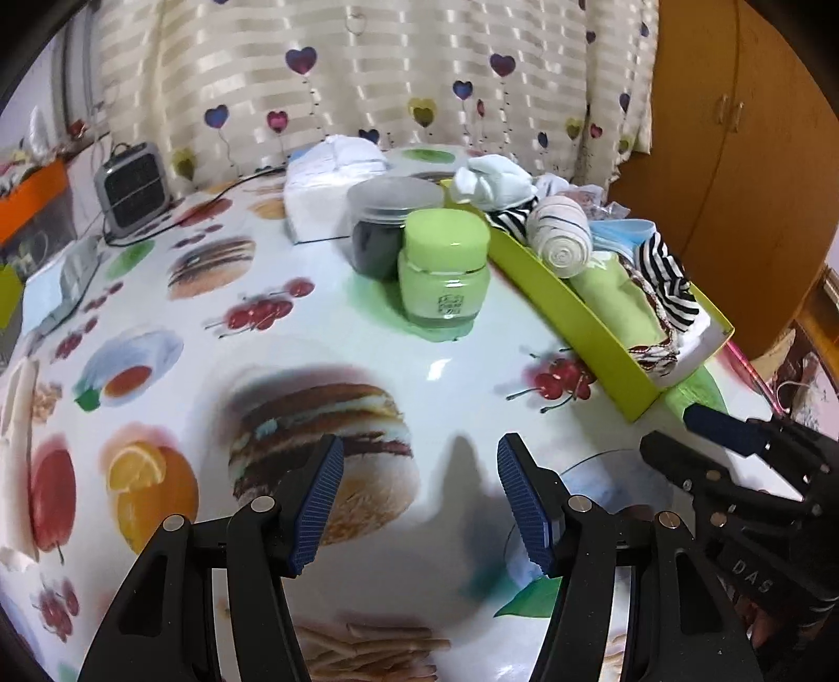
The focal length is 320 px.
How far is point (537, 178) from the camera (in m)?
0.28
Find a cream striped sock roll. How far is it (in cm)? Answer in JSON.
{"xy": [561, 237], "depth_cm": 18.2}
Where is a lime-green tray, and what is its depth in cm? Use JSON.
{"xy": [567, 309], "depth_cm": 18.6}
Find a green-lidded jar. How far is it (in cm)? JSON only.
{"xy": [447, 273], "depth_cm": 16.8}
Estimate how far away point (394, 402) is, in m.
0.17
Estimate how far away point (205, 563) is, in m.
0.06
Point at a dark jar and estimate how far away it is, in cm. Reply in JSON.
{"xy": [377, 231], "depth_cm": 19.9}
